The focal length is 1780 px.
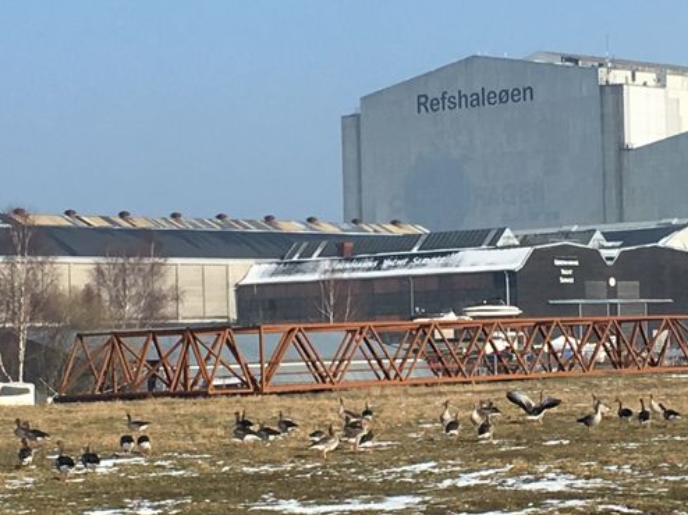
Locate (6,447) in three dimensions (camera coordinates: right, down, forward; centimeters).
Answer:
(-696, 392, 3663)

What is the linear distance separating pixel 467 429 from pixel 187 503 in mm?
12744

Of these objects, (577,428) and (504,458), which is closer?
(504,458)

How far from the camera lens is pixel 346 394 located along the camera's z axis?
57250mm

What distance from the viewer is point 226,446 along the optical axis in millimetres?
35181

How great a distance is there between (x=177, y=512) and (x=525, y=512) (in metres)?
4.85

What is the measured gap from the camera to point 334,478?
27632 mm

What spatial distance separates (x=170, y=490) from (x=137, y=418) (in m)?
18.4

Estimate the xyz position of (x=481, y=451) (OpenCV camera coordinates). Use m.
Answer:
(2.43, 3.45, 31.47)

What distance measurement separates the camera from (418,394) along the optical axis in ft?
183

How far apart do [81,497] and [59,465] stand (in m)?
3.48

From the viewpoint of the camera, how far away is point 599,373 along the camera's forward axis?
70256mm

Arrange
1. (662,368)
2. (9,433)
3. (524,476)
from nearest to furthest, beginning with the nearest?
(524,476) < (9,433) < (662,368)

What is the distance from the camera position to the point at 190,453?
1330 inches

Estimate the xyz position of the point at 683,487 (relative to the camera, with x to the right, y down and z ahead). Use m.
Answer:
(4.59, 3.12, 23.97)

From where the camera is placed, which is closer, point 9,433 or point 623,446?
point 623,446

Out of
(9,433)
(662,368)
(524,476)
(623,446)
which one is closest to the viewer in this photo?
(524,476)

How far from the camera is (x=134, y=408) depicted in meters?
50.4

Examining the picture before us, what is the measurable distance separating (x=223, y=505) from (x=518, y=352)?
46023mm

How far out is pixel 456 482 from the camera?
26.4m

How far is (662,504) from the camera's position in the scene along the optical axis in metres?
22.1

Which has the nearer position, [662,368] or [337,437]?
[337,437]

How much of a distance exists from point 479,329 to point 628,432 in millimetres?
37355
